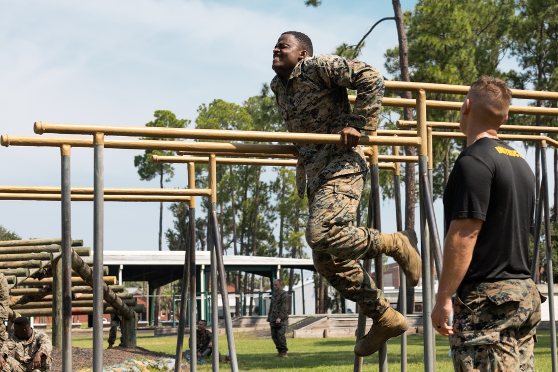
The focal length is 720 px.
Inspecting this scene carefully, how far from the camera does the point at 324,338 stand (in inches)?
854

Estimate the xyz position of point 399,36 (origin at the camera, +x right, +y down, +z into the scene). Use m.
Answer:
(3.20, -3.98, 19.25)

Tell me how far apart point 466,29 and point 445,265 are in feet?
66.9

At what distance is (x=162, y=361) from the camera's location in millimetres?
11500

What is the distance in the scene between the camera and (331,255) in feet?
13.3

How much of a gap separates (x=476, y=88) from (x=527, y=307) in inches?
35.7

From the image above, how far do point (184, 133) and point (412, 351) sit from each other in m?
11.6

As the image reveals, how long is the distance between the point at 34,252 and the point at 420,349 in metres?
7.98

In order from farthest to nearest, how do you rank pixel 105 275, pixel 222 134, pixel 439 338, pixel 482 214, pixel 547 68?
1. pixel 547 68
2. pixel 439 338
3. pixel 105 275
4. pixel 222 134
5. pixel 482 214

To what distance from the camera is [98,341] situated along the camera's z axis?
3482 mm

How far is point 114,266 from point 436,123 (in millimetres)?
28966

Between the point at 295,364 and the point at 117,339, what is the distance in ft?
44.3

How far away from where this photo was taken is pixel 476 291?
9.29 feet

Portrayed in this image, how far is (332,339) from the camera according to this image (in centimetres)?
2081

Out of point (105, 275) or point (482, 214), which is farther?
point (105, 275)

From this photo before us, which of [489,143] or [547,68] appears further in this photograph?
[547,68]

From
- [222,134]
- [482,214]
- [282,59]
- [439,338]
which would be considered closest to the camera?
[482,214]

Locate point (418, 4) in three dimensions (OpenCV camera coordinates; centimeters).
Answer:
(437, -567, 2262)

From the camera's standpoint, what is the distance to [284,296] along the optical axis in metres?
15.2

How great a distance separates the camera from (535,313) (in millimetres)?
2881

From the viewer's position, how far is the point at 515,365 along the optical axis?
9.09ft

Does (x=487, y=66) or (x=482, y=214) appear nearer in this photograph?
(x=482, y=214)

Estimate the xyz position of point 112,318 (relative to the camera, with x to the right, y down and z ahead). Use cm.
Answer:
(-449, 357, 1952)
